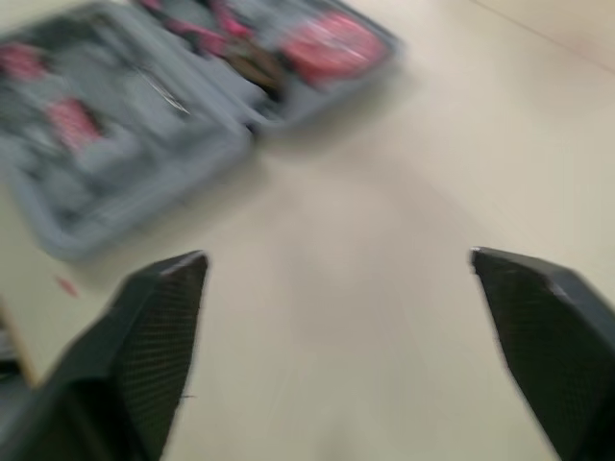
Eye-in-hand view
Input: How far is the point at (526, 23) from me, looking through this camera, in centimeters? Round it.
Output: The camera is 29 centimeters from the point at (526, 23).
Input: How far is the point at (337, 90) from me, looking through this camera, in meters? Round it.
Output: Its depth is about 0.23 meters.
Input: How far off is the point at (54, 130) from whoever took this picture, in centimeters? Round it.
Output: I'd say 23 centimeters.
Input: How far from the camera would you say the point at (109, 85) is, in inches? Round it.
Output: Around 10 inches.
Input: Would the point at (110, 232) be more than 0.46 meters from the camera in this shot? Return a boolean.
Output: false
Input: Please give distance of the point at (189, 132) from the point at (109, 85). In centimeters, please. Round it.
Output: Best guess: 8 centimeters.
